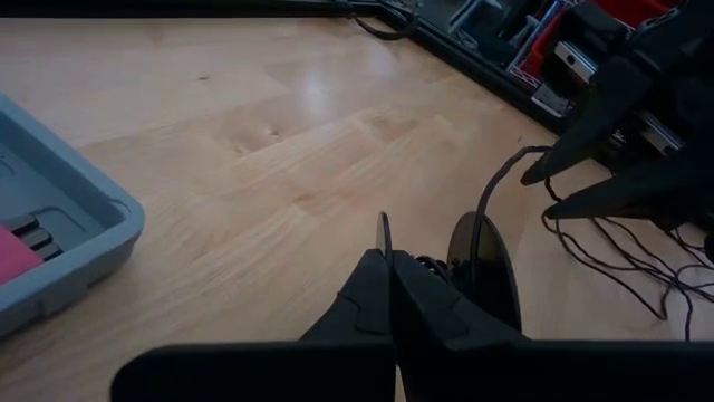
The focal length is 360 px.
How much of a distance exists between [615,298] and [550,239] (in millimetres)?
64

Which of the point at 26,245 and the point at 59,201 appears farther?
the point at 59,201

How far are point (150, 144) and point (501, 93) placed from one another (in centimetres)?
50.4

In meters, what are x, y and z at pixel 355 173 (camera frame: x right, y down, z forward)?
(-0.003, -0.022, 0.263)

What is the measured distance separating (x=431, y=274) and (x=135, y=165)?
6.84 inches

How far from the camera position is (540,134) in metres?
0.503

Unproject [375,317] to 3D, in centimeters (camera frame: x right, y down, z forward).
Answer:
(0.3, 2.1, 6.6)

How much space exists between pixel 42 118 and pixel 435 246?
0.771 ft

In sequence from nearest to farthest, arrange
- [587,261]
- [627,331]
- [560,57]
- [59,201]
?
[59,201], [560,57], [627,331], [587,261]

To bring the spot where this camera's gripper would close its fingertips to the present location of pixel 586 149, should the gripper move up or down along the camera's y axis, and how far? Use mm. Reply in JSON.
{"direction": "up", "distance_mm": 49}

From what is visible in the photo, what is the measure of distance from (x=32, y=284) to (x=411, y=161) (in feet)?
0.829

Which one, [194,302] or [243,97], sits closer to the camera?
[194,302]

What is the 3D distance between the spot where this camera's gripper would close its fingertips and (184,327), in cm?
9.1

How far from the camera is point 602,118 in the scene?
19.7cm

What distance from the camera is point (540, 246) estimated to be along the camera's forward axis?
0.967 feet

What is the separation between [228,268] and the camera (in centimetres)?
16.9

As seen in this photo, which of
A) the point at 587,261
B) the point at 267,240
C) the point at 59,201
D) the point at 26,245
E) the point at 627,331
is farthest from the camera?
the point at 587,261

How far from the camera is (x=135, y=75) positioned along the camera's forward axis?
9.58 inches

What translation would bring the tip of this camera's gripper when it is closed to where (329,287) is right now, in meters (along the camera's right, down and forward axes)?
(-0.025, 0.024, 0.075)

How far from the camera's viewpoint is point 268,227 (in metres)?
0.196

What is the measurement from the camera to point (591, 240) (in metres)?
0.337

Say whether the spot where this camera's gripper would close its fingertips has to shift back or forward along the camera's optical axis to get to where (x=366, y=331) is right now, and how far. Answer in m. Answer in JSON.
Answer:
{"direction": "back", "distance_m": 0.049}

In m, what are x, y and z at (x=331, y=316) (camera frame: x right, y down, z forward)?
(-0.005, 0.021, 0.066)

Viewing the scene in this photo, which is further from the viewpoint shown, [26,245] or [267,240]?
[267,240]

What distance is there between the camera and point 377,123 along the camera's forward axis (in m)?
0.335

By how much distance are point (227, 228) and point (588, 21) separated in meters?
0.239

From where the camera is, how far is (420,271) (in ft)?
0.289
